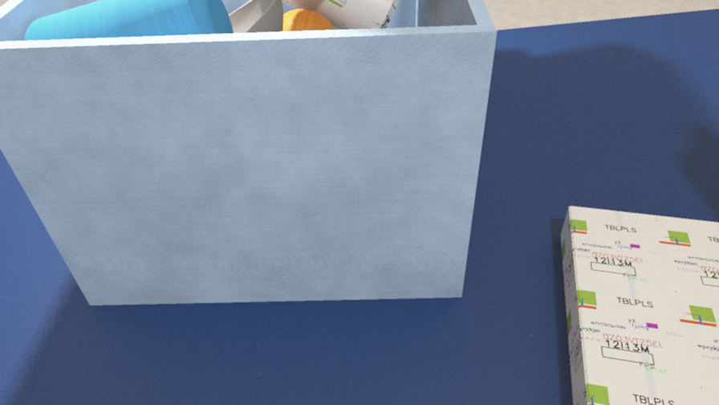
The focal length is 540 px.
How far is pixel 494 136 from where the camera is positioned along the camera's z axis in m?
0.600

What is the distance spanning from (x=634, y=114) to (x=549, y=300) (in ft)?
1.024

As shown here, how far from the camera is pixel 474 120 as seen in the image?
325 millimetres

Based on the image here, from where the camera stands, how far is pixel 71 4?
0.409 m

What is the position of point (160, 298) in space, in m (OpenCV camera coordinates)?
(-0.159, 0.077, 0.435)

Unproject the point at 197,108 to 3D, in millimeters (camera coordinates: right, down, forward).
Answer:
(-95, -55, 320)

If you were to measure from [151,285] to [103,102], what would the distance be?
0.537 ft

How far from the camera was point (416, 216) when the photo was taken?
14.79 inches

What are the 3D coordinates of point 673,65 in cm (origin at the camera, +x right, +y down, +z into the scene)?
(40.8, -17.8, 70.6)

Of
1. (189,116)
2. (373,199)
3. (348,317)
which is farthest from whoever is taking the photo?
(348,317)

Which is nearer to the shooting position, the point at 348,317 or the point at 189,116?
the point at 189,116

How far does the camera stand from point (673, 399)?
32.4 centimetres

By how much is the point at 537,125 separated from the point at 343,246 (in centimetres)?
32.6

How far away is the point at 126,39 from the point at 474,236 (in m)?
0.319

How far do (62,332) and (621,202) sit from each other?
49.4 centimetres

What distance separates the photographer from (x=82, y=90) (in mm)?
312

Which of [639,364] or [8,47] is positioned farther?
[639,364]

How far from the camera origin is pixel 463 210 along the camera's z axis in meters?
0.372

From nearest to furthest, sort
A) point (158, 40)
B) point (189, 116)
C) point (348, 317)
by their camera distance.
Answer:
point (158, 40)
point (189, 116)
point (348, 317)

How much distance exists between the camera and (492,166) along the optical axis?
0.559 m

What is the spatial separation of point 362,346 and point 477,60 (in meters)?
0.220

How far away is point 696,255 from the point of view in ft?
1.346

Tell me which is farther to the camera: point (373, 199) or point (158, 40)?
point (373, 199)
